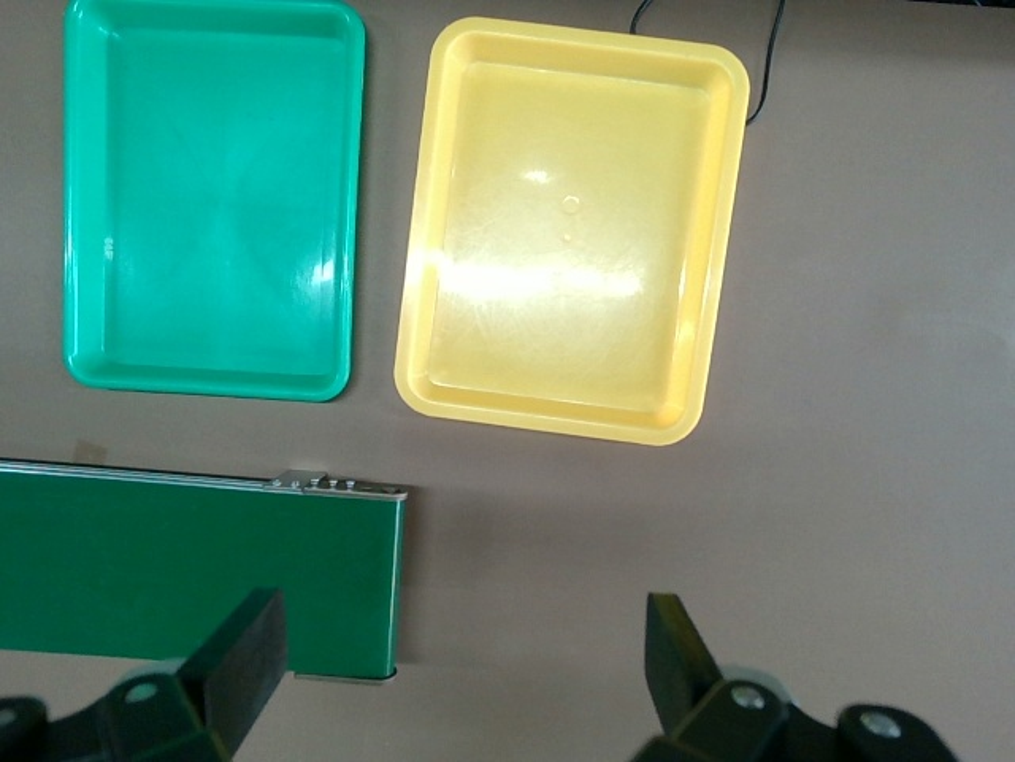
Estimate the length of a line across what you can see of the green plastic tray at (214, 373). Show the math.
Physical span ≈ 25.4 cm
Edge pixels: (64, 199), (358, 201)
Span in pixels = √((358 − 64)² + (201 − 199)²) = 294 px
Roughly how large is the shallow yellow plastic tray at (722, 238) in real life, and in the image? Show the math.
Physical span ≈ 33.2 cm
Edge pixels: (544, 430), (595, 32)
Span in pixels = √((595 − 544)² + (430 − 32)²) = 401 px
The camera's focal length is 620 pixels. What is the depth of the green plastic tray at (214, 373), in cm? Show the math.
Distance = focal length × physical span / span in pixels = 620 × 25.4 / 294 = 53.6 cm
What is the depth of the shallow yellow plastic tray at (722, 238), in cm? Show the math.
Distance = focal length × physical span / span in pixels = 620 × 33.2 / 401 = 51.3 cm
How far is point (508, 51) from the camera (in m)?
0.516
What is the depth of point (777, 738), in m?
0.096
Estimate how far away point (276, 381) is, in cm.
54.2
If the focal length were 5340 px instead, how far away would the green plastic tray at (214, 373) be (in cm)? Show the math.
Distance = focal length × physical span / span in pixels = 5340 × 25.4 / 294 = 461.3 cm
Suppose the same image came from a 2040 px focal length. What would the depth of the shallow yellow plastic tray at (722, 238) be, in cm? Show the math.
Distance = focal length × physical span / span in pixels = 2040 × 33.2 / 401 = 168.9 cm
